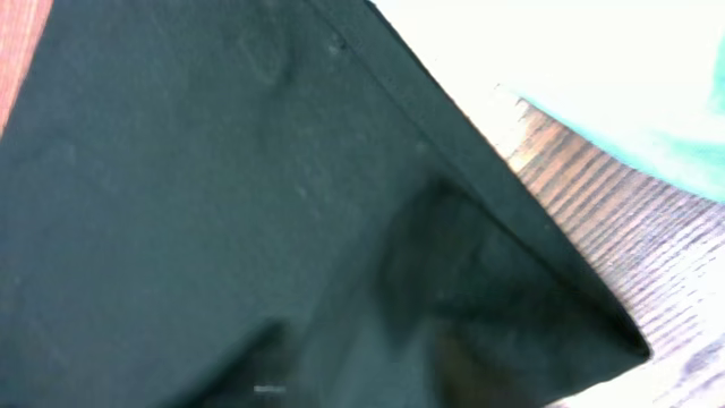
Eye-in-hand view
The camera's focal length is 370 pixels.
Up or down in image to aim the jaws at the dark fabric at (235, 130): Up
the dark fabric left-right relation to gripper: Left
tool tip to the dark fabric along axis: 12.0 cm
